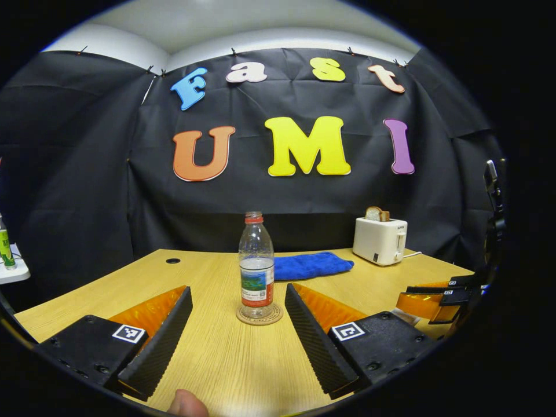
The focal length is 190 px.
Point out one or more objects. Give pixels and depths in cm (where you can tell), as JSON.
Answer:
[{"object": "round coaster", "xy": [260, 315], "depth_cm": 25.8}, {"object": "green bottle", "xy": [4, 243]}, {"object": "water bottle", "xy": [256, 267]}, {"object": "wooden table", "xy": [219, 370]}]

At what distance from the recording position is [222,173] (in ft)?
2.142

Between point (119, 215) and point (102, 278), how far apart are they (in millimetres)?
363

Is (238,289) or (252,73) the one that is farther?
(252,73)

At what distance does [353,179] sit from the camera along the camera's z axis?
667 mm

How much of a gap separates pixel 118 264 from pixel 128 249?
0.094 meters

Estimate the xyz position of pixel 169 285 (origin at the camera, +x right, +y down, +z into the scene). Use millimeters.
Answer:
(-253, 215, 350)

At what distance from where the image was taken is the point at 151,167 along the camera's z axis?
2.044 feet

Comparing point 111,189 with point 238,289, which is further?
point 111,189

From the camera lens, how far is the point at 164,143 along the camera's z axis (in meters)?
0.651

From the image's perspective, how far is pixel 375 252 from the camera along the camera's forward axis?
499 mm

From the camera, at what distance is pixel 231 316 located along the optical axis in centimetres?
26.5

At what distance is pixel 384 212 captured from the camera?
1.784 ft

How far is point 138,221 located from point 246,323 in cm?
66.5

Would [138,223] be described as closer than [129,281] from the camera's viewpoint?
No

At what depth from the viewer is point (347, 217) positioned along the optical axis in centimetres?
67.3

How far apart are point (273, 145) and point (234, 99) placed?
0.342 metres

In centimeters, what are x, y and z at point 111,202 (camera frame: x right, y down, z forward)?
(-65.6, -2.9, 50.8)
